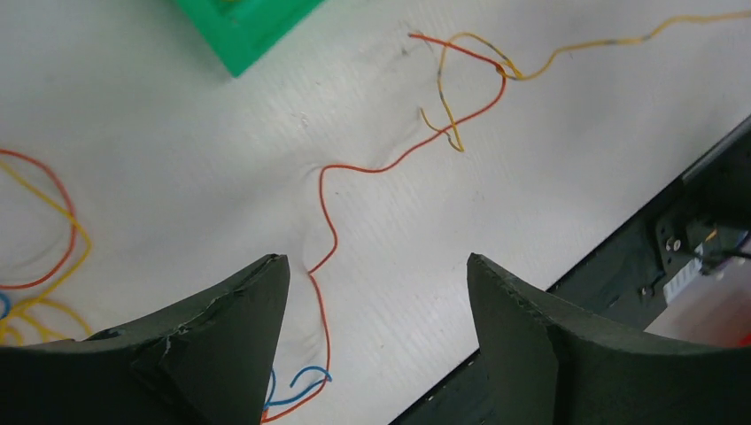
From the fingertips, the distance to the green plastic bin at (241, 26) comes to 114 millimeters.
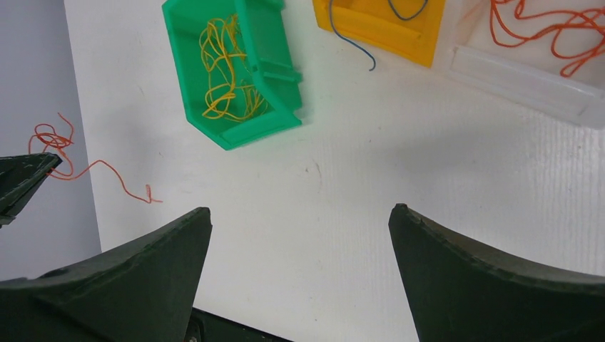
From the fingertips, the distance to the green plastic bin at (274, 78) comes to 196 millimeters.
